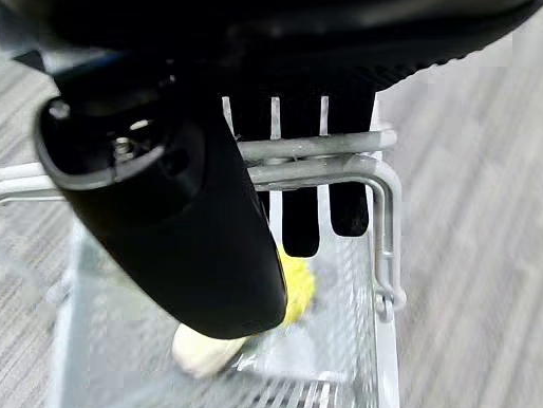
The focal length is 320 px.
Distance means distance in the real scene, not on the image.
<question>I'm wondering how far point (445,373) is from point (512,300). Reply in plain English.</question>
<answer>Somewhere around 17.7cm.</answer>
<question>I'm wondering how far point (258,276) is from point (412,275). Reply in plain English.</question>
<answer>Somewhere around 60.4cm.</answer>
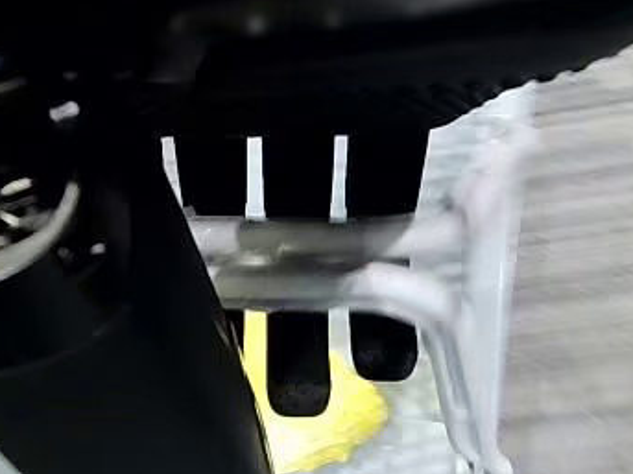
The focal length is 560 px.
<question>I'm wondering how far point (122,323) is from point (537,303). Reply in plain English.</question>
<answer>Somewhere around 65.9cm.</answer>
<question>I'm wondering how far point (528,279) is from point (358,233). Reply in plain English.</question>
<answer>Somewhere around 61.9cm.</answer>
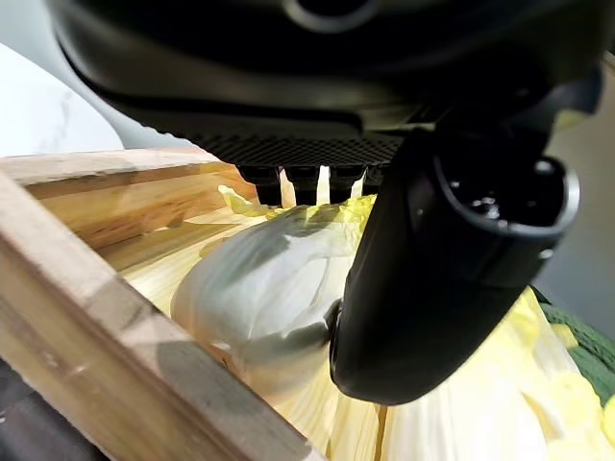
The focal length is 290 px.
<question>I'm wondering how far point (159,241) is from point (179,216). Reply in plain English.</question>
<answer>Somewhere around 2.4cm.</answer>
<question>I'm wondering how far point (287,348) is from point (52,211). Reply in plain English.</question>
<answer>Somewhere around 9.9cm.</answer>
